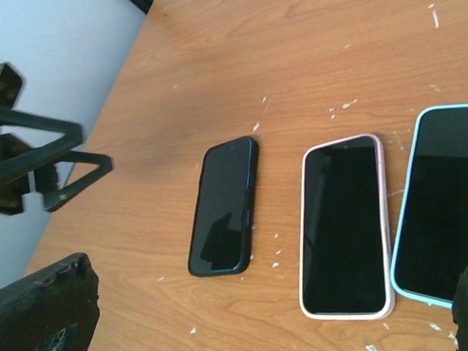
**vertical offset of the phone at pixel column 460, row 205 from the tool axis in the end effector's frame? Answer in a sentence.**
The up/down move of the end effector in its own frame that lines it up with the phone at pixel column 460, row 205 is 8.1cm down.

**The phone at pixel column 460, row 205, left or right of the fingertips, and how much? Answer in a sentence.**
The side-to-side move that centers the gripper on the phone at pixel column 460, row 205 is 12.8cm to the right.

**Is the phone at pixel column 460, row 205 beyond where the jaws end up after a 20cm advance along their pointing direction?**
Nope

